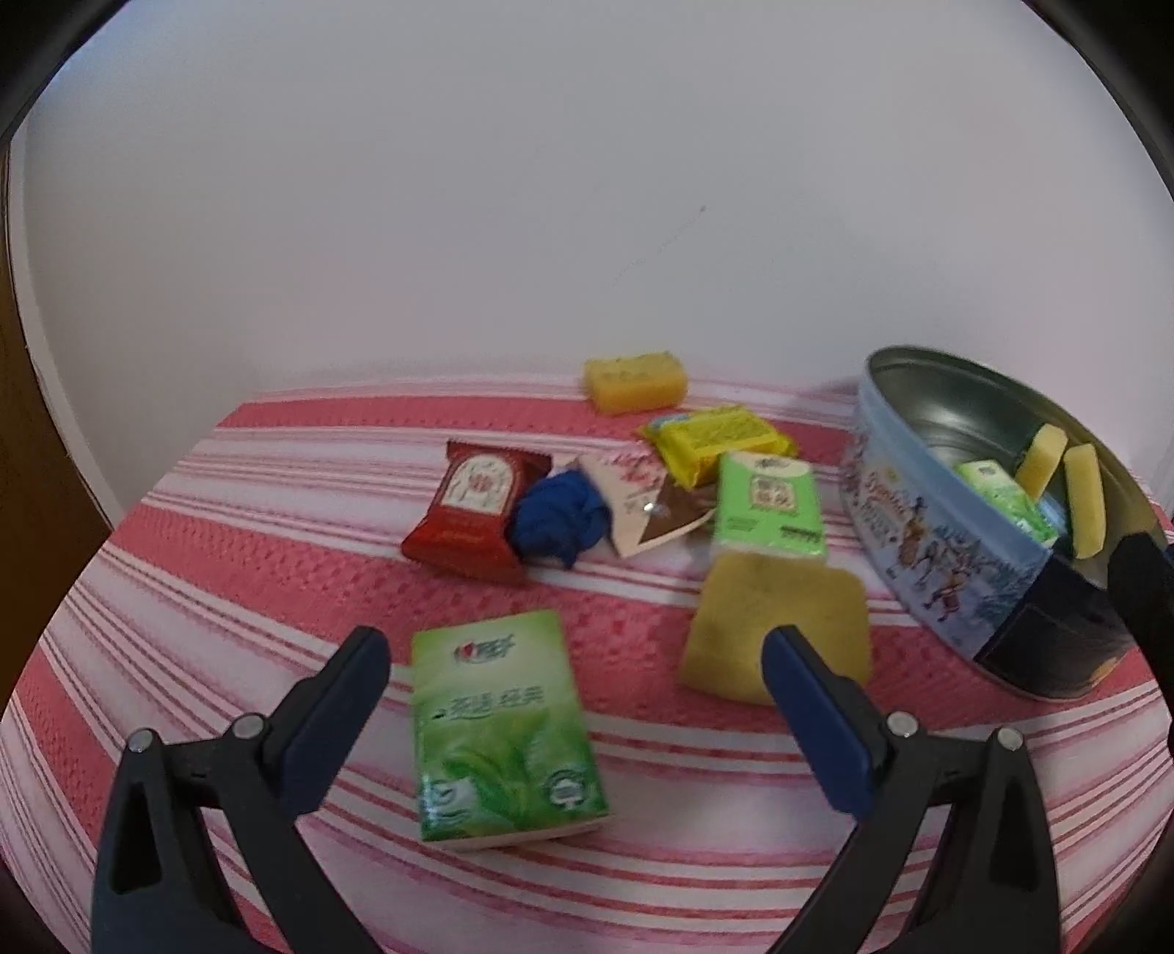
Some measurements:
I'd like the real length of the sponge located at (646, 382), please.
I'd say 6.9 cm.
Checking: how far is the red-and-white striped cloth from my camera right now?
18.7 cm.
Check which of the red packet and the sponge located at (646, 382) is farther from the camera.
The sponge is the farther one.
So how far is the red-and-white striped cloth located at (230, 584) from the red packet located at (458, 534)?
~14.3 cm
